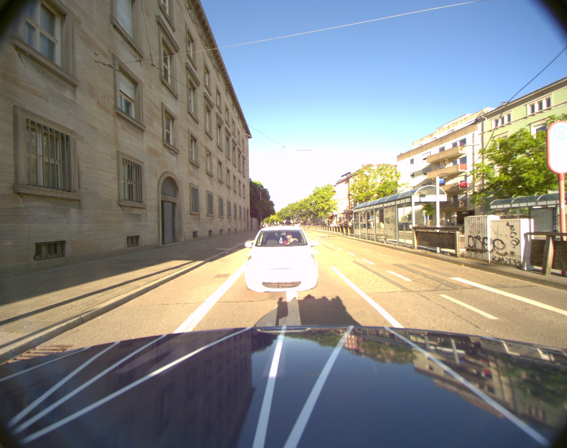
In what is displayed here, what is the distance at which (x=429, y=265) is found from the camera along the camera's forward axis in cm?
723

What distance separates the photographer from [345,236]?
806 inches

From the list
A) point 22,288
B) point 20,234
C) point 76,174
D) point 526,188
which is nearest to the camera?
point 22,288

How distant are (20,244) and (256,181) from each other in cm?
5703

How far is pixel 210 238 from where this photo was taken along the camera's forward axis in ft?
63.5

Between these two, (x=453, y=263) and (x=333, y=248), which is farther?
(x=333, y=248)

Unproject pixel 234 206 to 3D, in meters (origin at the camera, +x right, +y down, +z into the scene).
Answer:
(-7.23, -2.93, 28.96)

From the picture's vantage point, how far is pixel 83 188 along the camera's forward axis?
7364mm

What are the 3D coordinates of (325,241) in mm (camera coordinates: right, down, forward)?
(3555, 1287, 17289)

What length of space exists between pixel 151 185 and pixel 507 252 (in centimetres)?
1502

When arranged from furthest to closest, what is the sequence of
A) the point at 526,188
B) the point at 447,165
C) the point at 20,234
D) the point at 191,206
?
the point at 447,165 → the point at 526,188 → the point at 191,206 → the point at 20,234

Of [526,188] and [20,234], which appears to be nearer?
[20,234]

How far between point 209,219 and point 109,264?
38.7 feet

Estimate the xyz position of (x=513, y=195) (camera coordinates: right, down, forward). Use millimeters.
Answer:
(25813, -3477, 22480)

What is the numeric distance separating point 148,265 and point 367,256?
9272mm

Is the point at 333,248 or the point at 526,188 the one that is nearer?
the point at 333,248

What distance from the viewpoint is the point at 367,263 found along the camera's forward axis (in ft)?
25.3

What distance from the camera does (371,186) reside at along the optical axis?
150 feet

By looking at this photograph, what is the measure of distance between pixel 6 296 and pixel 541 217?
25807mm

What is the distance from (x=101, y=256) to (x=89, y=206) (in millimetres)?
2015

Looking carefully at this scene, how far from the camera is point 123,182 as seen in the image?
9189mm

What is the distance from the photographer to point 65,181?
6793 mm

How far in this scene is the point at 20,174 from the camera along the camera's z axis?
5.58 m
